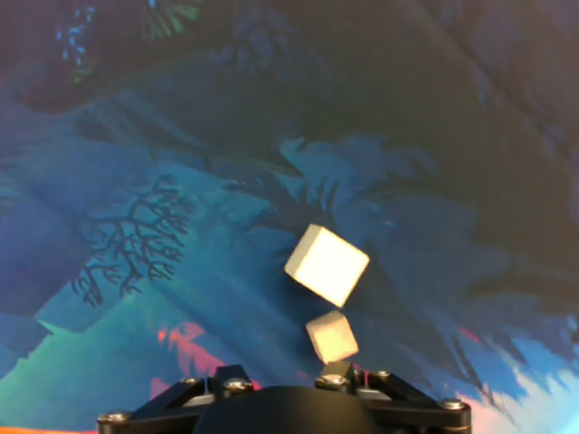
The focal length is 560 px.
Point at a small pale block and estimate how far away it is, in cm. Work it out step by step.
Pixel: (325, 265)
Opposite edges: (297, 246), (356, 283)
Span in pixels = √((356 − 297)² + (283 − 246)²) = 70 px
Real span ≈ 3.8 cm
Depth = focal length × real span ÷ span in pixels = 560 × 3.8 ÷ 70 = 30.4 cm
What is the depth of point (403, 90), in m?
0.325
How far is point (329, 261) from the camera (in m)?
0.292
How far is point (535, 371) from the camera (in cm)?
35.1
